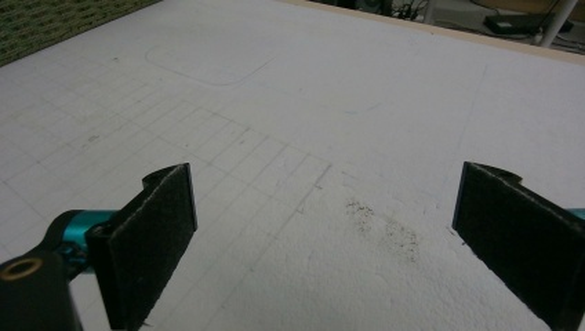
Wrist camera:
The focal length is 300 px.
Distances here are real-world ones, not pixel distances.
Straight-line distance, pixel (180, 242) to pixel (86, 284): 12.1 cm.
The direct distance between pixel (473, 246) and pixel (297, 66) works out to 27.1 cm.
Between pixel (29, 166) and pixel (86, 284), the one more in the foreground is pixel (86, 284).
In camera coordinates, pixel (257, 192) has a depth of 20.6 cm.
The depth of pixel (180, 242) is 9.0 cm.
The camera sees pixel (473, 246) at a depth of 8.9 cm.
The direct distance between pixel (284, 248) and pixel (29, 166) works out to 21.3 cm.
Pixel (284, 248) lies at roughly 17.7 cm from the camera.
